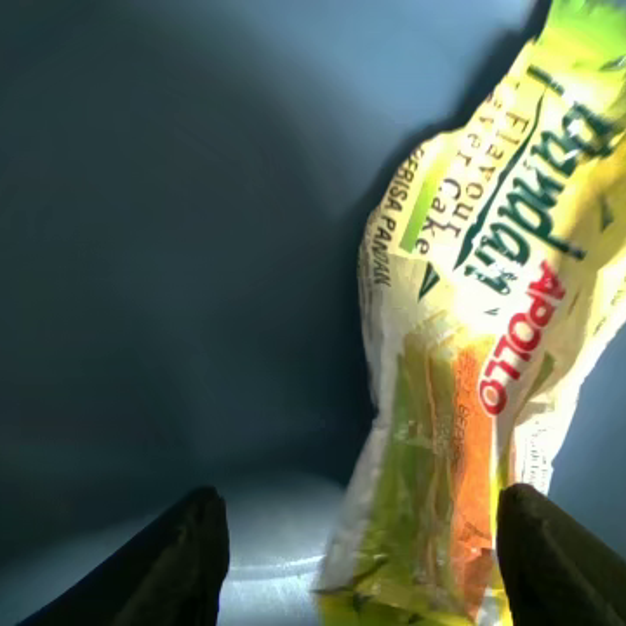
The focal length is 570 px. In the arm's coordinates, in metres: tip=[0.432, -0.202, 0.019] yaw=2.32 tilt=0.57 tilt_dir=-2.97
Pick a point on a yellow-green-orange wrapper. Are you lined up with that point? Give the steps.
Yellow-green-orange wrapper: at (532, 216)
Spot straight below the gripper: (340, 503)
Offset right in the picture ~ 0.033 m
Offset up in the picture ~ 0.052 m
Picture right, in the arm's axes = (cos(yaw), sin(yaw)) = (cos(2.32), sin(2.32)) = (-0.681, 0.732)
Picture up, in the arm's axes = (-sin(yaw), cos(yaw)) = (-0.732, -0.681)
Move = offset right * picture right + offset up * picture up = 0.033 * (-0.681, 0.732) + 0.052 * (-0.732, -0.681) = (-0.061, -0.011) m
Target = tip + move = (0.432, -0.202) + (-0.061, -0.011) = (0.371, -0.213) m
Distance to move = sqrt((-0.061)**2 + (-0.011)**2) = 0.062 m
Lined up (within 0.02 m)? 0.062 >= 0.02, so no
